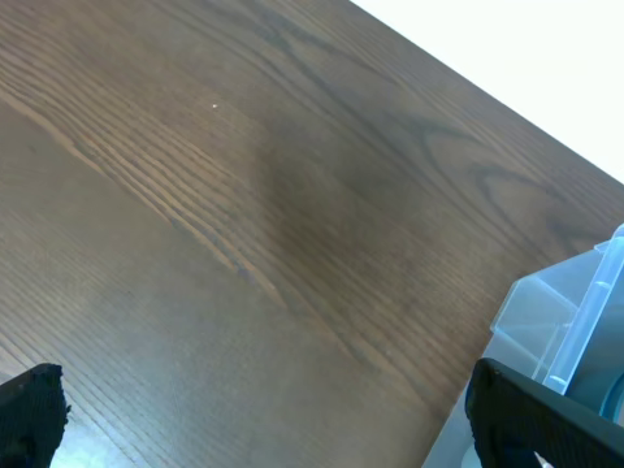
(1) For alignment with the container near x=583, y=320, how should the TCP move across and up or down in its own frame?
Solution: Move 22.6 centimetres to the right and 10.8 centimetres down.
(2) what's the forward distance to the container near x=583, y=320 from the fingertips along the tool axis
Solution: Something like 16.3 centimetres.
